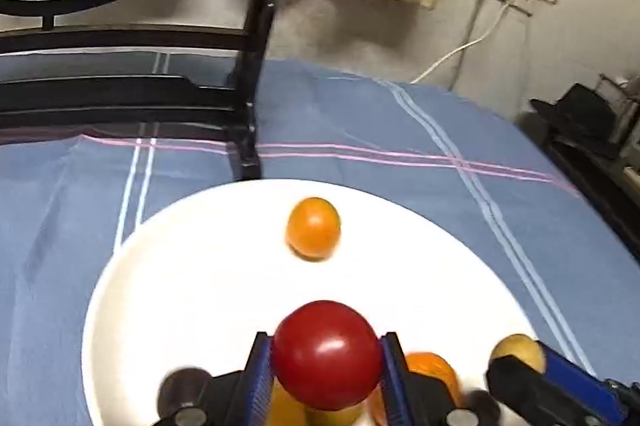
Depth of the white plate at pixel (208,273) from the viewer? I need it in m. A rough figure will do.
0.23 m, roughly.
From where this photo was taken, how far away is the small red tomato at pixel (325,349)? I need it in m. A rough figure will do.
Maybe 0.10 m.
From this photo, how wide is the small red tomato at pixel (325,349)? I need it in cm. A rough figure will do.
Roughly 3 cm.
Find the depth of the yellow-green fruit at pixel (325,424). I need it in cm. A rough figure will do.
Around 18 cm.
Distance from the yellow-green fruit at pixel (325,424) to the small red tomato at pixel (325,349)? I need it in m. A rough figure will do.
Just about 0.09 m.
